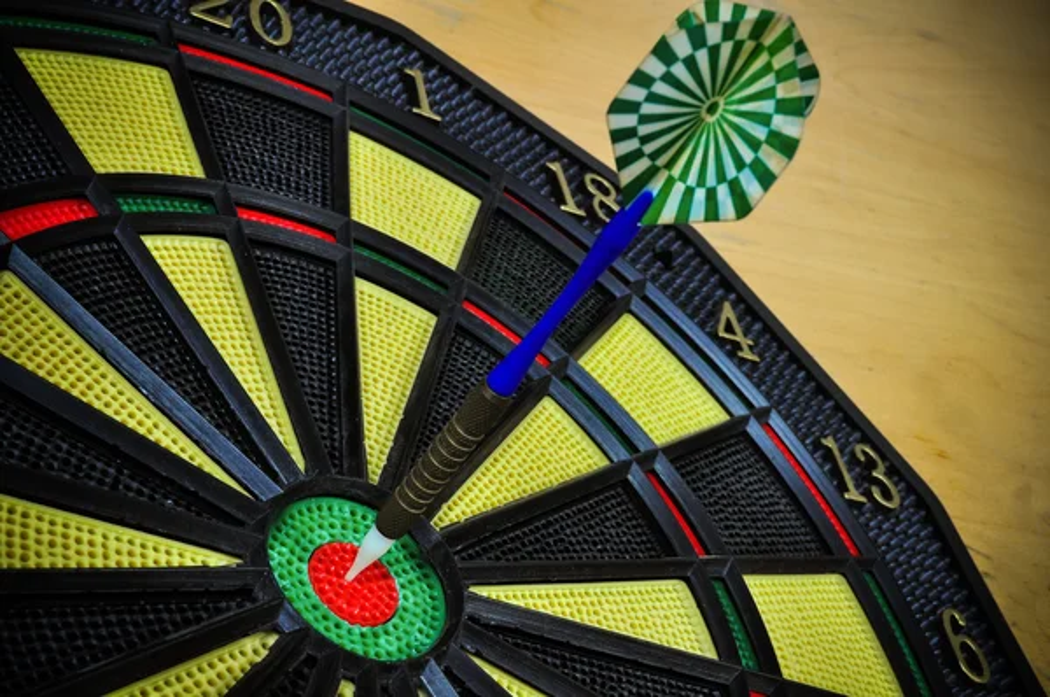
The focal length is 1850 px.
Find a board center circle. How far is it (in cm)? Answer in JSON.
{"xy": [364, 601], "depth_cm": 39.5}
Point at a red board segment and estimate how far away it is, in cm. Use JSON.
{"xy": [252, 70], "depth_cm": 47.5}
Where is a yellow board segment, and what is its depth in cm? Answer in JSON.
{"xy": [618, 608], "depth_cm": 43.1}
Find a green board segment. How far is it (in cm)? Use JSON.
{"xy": [163, 205], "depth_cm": 43.1}
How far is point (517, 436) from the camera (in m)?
0.451
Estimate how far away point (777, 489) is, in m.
0.486
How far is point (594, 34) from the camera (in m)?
0.592
